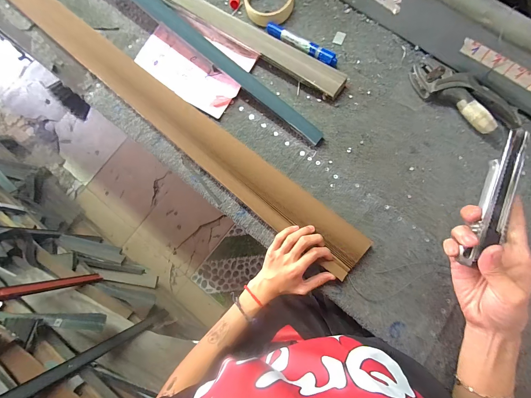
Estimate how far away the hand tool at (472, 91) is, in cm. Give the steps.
Opposite edges: (412, 65), (519, 128)
Real span across the line of sight: about 19.4 cm
Apparent span = sqrt((519 - 412)^2 + (128 - 65)^2) = 124 px
Focal length: about 260 px
Distance from the camera = focal length * real span / apparent span = 260 * 19.4 / 124 = 40.7 cm
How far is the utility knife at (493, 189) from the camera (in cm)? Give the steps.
Opposite edges: (521, 127), (474, 265)
Real span across the line of sight: about 15.1 cm
Apparent span = sqrt((521 - 474)^2 + (265 - 127)^2) = 146 px
Distance from the camera = focal length * real span / apparent span = 260 * 15.1 / 146 = 26.9 cm
